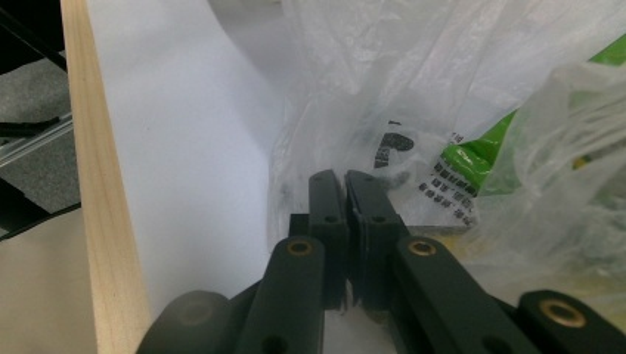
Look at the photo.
please estimate depth for the spot at pixel (157, 223) Answer: 0.148 metres.
Give me the depth of the spot at pixel (241, 227). Answer: 0.140 metres.
please estimate depth for the spot at pixel (114, 148) Answer: 0.181 metres.
For my depth test, please say which of the spot at pixel (436, 186) and the spot at pixel (172, 205) is the farther object. Answer: The spot at pixel (172, 205).
closer to camera: the spot at pixel (132, 316) or the spot at pixel (87, 33)? Answer: The spot at pixel (132, 316).
Find the real distance, not the image one, between the spot at pixel (114, 148) and the spot at pixel (172, 205). Answer: 0.063 metres.
